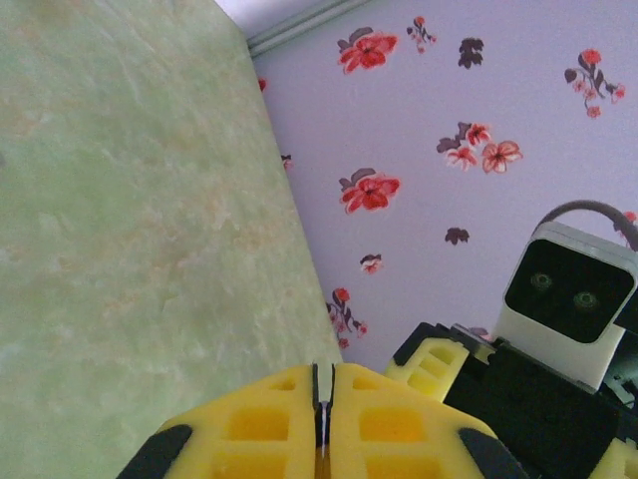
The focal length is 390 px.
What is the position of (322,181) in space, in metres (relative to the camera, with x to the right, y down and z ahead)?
(0.007, -0.116, 0.783)

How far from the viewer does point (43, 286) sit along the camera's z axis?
0.222 meters

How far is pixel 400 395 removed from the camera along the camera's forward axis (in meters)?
0.074

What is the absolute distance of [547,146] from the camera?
67.9 cm

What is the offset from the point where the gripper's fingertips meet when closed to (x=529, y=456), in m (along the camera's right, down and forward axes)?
(0.086, 0.060, 0.066)

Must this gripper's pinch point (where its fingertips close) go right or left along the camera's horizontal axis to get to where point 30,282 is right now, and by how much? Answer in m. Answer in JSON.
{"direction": "left", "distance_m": 0.162}

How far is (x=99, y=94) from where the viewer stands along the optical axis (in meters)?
0.318

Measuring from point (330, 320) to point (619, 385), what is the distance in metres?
0.509

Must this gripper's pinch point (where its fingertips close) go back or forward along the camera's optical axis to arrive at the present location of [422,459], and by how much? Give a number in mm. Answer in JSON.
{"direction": "back", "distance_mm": 37}

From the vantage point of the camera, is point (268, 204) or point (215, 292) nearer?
point (215, 292)

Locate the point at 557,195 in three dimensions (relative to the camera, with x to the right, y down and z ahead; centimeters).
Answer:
(41.4, -7.6, 67.4)

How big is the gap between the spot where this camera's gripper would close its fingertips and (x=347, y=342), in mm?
694

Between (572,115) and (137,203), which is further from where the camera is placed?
(572,115)

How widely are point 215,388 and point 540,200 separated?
62.0 centimetres

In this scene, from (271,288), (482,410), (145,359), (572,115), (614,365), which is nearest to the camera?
(482,410)

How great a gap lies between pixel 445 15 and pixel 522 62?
166mm

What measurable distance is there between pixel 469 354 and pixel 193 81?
460 mm

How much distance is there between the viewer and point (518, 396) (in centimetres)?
17.6

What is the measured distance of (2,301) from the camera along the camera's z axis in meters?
0.199

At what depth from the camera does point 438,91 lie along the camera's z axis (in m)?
0.726

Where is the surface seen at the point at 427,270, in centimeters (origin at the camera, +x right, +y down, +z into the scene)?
(20.1, 5.9, 72.9)

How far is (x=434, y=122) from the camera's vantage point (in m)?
0.728

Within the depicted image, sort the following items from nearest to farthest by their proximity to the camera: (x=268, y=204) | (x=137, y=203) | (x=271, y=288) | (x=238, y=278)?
(x=137, y=203), (x=238, y=278), (x=271, y=288), (x=268, y=204)

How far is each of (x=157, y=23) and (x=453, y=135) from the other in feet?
1.690

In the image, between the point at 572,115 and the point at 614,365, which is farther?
the point at 572,115

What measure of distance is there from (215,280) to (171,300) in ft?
0.249

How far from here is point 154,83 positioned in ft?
1.323
